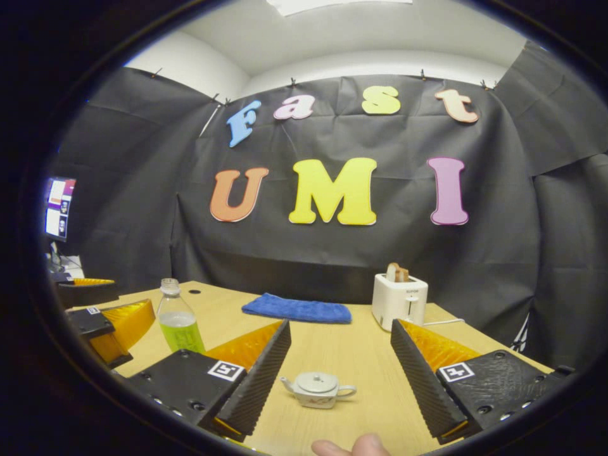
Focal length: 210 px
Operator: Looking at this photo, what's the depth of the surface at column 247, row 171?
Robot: Maybe 94.2 cm.
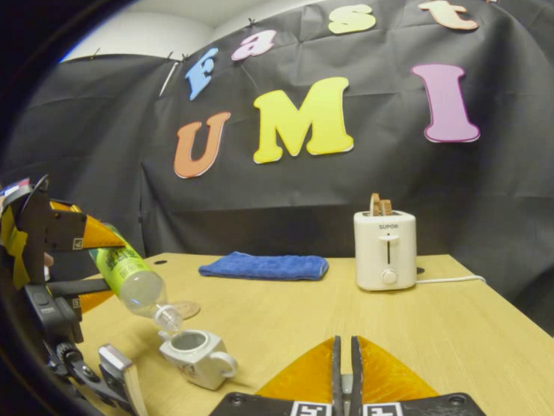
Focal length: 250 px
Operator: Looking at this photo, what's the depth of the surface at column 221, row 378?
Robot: Maybe 18.5 cm.
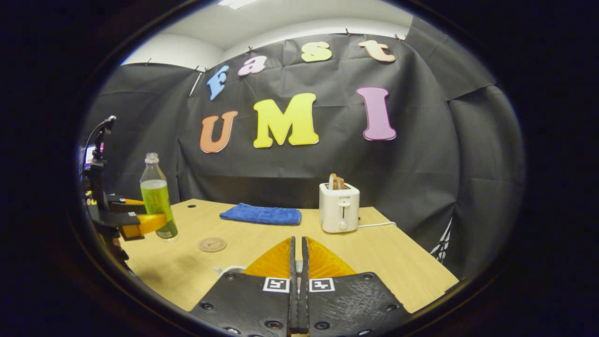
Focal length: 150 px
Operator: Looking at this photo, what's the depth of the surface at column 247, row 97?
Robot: Maybe 77.2 cm.
